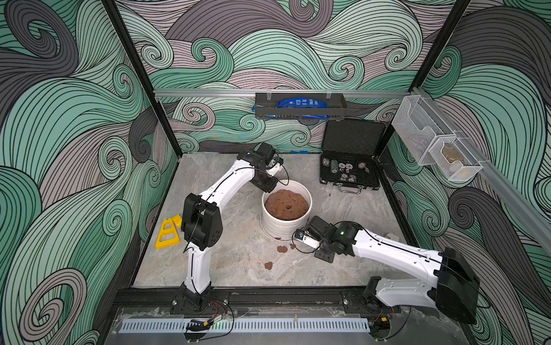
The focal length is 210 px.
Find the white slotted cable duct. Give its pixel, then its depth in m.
(181, 325), 0.706 m
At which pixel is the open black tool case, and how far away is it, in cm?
(348, 162), 118.5 cm
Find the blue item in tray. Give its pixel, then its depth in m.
(292, 102), 0.944 m
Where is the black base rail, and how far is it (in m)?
(312, 299), 0.765 m
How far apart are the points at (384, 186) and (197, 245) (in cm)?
97.9
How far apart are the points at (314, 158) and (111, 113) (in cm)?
95.7
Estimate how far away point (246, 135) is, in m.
1.183
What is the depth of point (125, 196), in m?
0.812
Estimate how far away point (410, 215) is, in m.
0.999
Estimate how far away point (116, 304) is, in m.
0.751
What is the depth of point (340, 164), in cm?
117.1
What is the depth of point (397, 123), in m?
0.982
